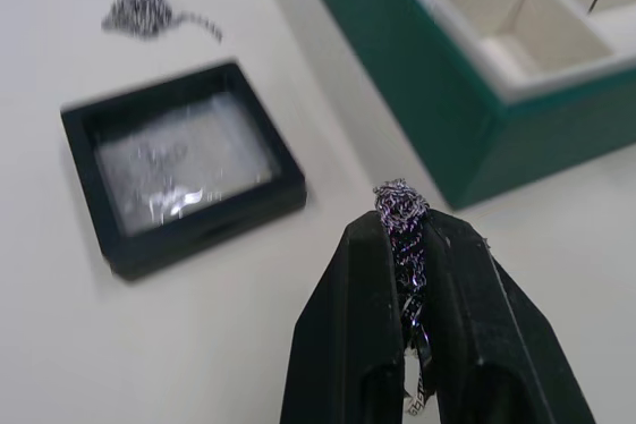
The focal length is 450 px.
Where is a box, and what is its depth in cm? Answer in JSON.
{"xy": [185, 164], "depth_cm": 16.9}
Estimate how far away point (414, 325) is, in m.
0.081
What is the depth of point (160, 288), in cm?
15.2
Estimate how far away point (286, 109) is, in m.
0.198
